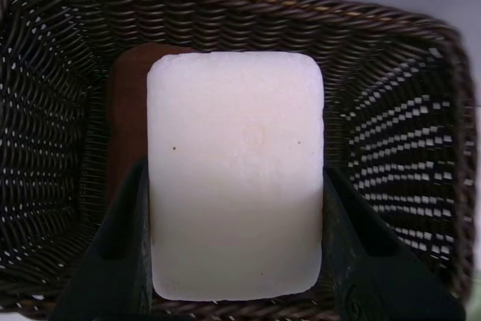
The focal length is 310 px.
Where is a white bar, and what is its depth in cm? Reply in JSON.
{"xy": [233, 173], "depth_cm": 10.8}
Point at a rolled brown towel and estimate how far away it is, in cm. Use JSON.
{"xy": [127, 110], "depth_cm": 25.3}
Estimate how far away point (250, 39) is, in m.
0.216
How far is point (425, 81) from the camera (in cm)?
20.7
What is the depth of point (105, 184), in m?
0.261
